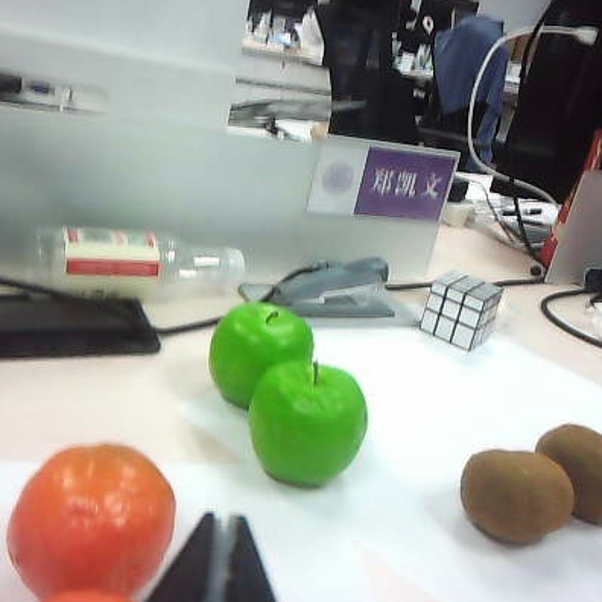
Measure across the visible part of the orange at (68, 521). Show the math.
Actual span: about 7.5 cm
Endpoints: (9, 521), (174, 521)
Span in the image = 174 - 9 = 165 px
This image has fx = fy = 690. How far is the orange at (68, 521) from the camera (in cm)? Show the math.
Distance from the camera = focal length * actual span / span in the image = 690 * 7.5 / 165 = 31.4 cm
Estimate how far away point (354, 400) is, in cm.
44.7
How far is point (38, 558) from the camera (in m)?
0.30
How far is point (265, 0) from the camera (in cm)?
597.7
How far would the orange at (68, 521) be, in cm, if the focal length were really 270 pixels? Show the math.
Distance from the camera = focal length * actual span / span in the image = 270 * 7.5 / 165 = 12.3 cm
